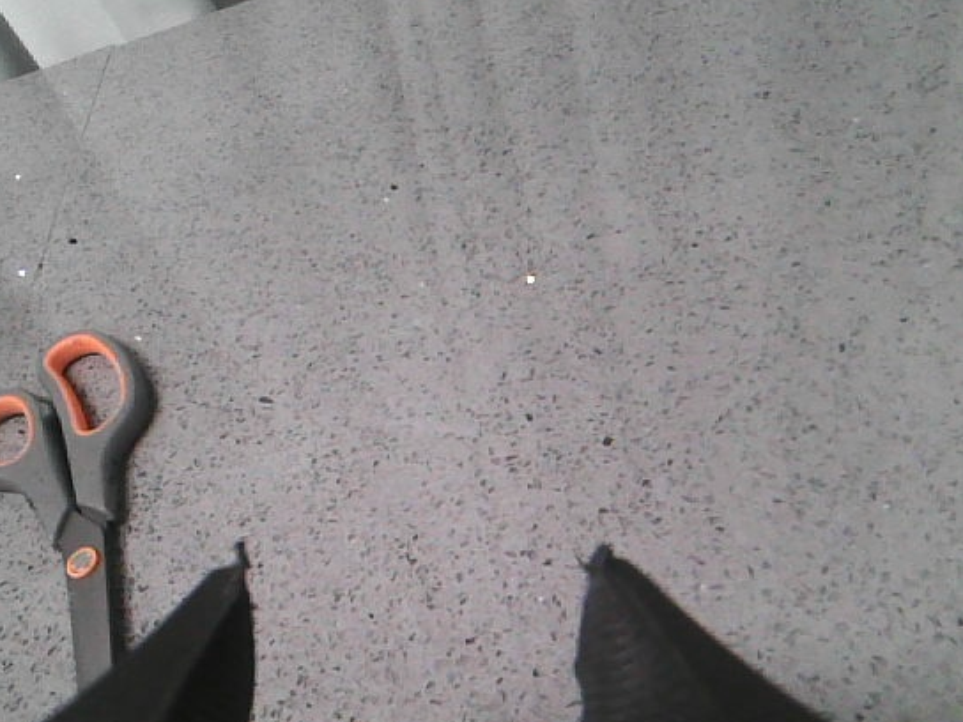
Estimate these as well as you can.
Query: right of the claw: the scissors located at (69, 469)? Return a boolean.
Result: False
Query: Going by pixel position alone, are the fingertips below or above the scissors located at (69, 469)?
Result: Below
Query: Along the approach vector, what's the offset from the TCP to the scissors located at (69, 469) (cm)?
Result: 19.0 centimeters
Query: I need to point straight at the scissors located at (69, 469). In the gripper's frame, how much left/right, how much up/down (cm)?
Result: Left: 12.7 centimeters, down: 6.8 centimeters
